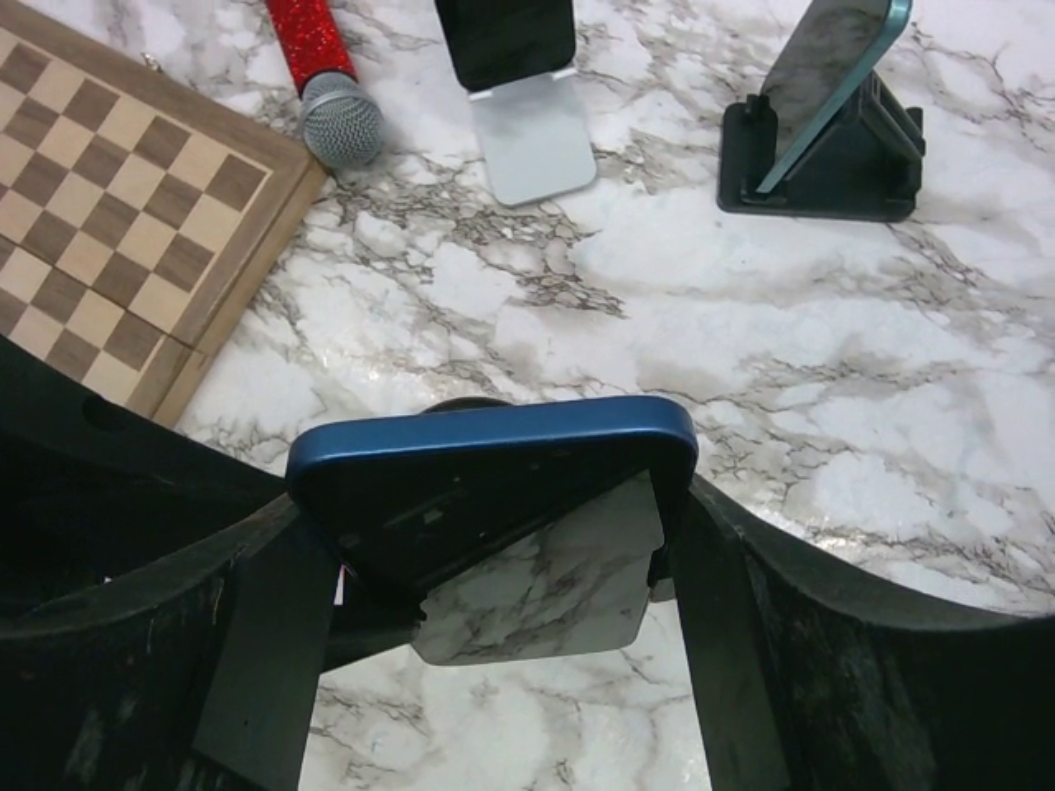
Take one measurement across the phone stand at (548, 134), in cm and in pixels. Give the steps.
Physical size ≈ 6.7 cm
Endpoints: (484, 151), (586, 125)
Size in pixels = √((586 - 484)² + (151 - 125)²) = 105 px
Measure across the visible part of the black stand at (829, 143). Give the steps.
Physical size ≈ 11.1 cm
Endpoints: (723, 137), (923, 150)
Size in pixels = √((923 - 723)² + (150 - 137)²) = 200 px
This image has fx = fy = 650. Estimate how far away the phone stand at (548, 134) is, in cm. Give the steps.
Depth = focal length · physical size / size in pixels = 650 · 6.7 / 105 = 41.5 cm
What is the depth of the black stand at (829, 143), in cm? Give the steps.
Depth = focal length · physical size / size in pixels = 650 · 11.1 / 200 = 36.1 cm
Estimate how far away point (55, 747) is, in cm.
6.1
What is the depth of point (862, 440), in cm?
36.9
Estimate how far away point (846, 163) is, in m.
0.383
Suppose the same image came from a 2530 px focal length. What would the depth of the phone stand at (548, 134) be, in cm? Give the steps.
Depth = focal length · physical size / size in pixels = 2530 · 6.7 / 105 = 161.4 cm
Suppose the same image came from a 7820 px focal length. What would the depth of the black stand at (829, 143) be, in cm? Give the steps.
Depth = focal length · physical size / size in pixels = 7820 · 11.1 / 200 = 434.0 cm
